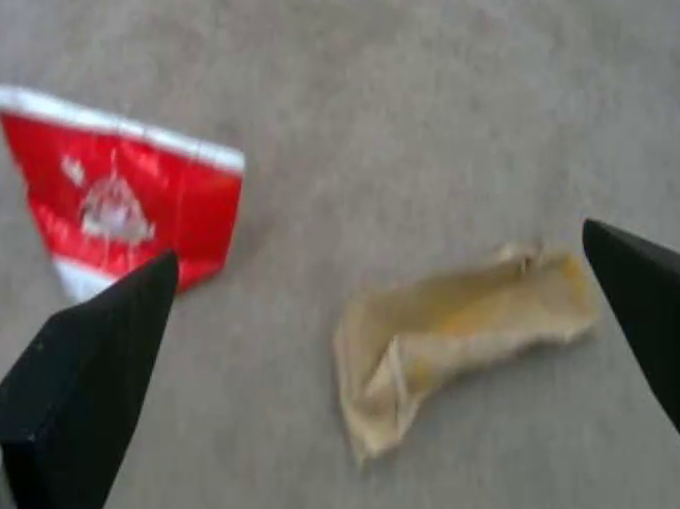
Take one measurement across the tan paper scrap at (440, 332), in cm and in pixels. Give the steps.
Actual size: about 16.7 cm
Edge pixels: (338, 394), (573, 254)
Apparent size = sqrt((573 - 338)^2 + (394 - 254)^2) = 274 px
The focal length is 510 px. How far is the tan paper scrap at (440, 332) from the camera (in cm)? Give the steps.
Distance = focal length * actual size / apparent size = 510 * 16.7 / 274 = 31.1 cm
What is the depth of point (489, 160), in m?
0.45
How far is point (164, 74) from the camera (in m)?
0.47
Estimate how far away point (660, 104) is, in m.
0.51
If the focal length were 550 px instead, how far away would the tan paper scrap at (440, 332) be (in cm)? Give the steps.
Distance = focal length * actual size / apparent size = 550 * 16.7 / 274 = 33.5 cm
